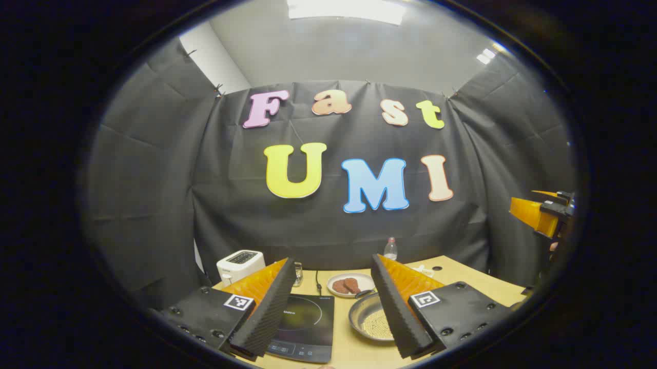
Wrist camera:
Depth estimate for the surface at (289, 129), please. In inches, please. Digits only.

37.3

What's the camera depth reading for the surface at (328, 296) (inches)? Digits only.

18.2

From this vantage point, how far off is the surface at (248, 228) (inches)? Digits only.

32.6

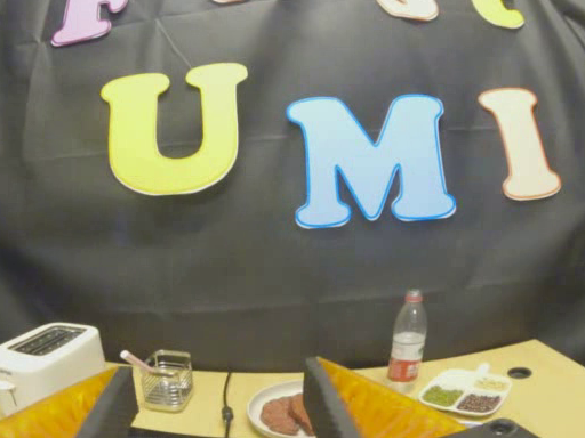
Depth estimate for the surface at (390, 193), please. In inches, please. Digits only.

32.0

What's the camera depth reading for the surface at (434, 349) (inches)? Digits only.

30.9

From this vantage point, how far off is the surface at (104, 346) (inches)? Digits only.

30.2

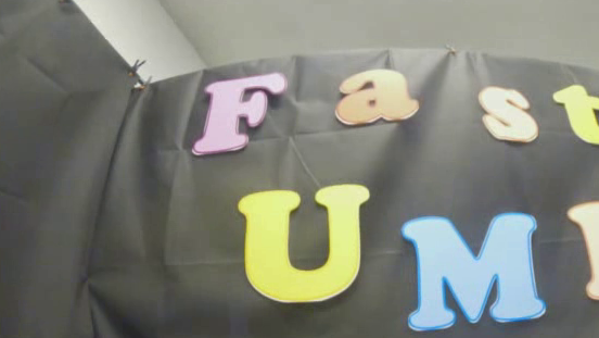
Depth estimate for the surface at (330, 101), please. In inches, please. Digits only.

46.1

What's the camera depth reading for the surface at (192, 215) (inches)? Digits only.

39.8

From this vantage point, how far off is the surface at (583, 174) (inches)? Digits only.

33.2

